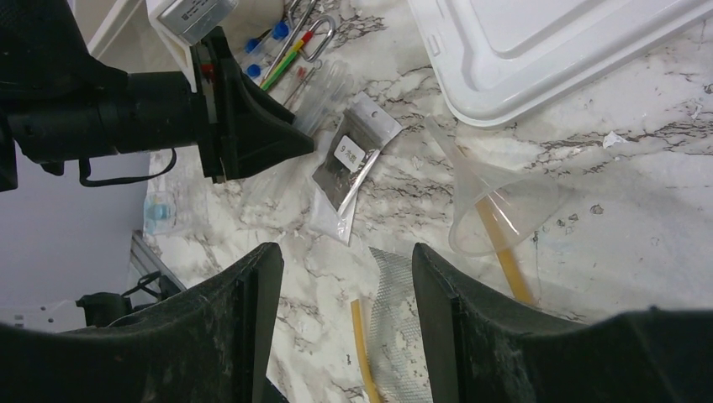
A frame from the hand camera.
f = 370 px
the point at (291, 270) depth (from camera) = 0.381 meters
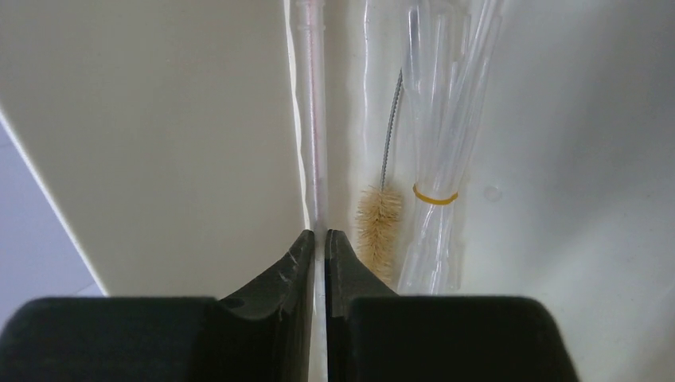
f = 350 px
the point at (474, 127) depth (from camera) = 0.159 meters
